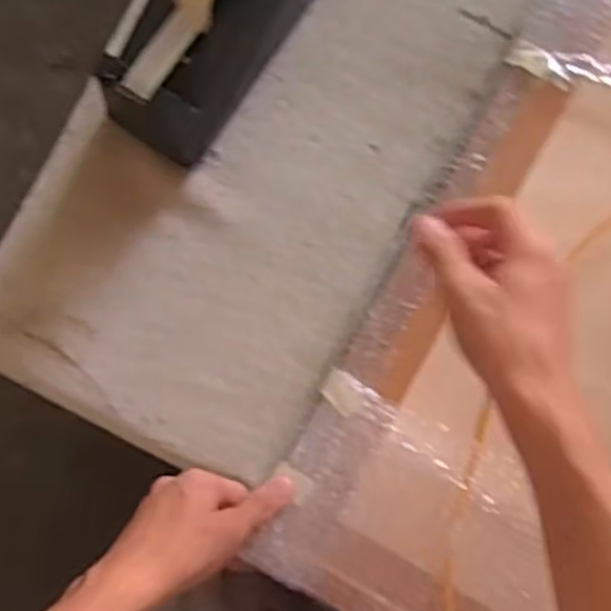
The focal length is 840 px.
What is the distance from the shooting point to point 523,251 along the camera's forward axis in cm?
44.0

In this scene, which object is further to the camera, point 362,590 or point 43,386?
point 43,386

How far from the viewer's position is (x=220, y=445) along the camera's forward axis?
0.573 metres

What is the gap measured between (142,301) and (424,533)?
0.812ft

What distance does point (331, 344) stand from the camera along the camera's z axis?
22.79 inches

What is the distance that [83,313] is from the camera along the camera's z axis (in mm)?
589

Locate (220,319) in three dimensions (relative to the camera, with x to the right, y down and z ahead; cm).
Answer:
(-5.9, 0.9, 58.2)

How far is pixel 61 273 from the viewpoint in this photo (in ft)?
1.944

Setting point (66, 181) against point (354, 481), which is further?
point (66, 181)

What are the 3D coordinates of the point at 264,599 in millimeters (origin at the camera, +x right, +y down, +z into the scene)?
(-29, 208, 598)

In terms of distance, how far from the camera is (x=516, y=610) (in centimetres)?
53.3

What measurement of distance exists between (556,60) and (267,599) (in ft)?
1.410

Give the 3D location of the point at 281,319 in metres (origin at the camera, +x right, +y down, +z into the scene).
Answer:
(-0.017, 0.009, 0.579)

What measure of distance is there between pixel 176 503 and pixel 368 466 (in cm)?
12.6

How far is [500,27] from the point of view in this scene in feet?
1.993

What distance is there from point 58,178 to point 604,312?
39.5 centimetres

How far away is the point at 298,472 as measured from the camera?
0.551 meters

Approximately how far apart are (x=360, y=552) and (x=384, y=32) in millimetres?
367

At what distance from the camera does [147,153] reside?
1.965 ft

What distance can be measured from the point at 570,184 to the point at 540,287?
0.170 meters
